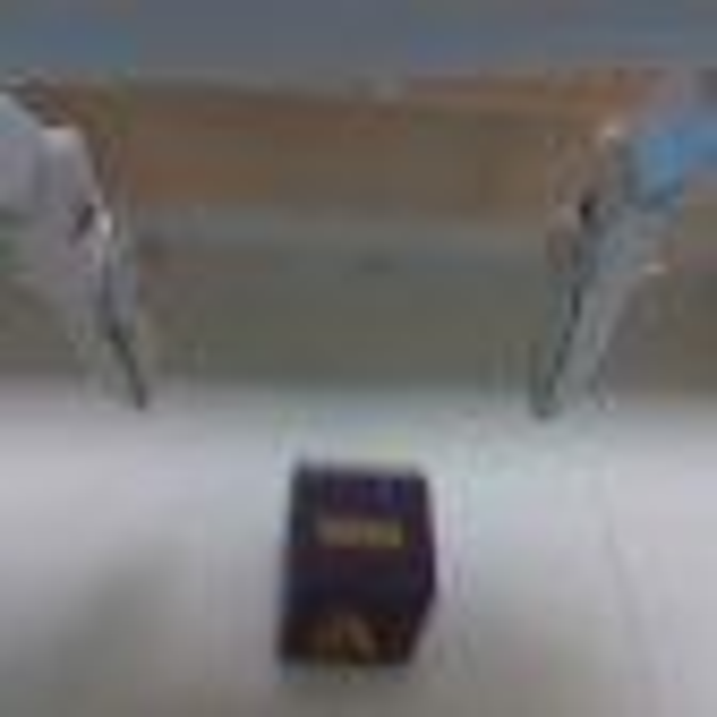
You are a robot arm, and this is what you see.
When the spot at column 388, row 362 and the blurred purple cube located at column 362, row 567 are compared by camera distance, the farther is the spot at column 388, row 362.
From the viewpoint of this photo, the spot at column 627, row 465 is 28 centimetres away.
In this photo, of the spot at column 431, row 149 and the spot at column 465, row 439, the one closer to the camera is the spot at column 431, row 149.
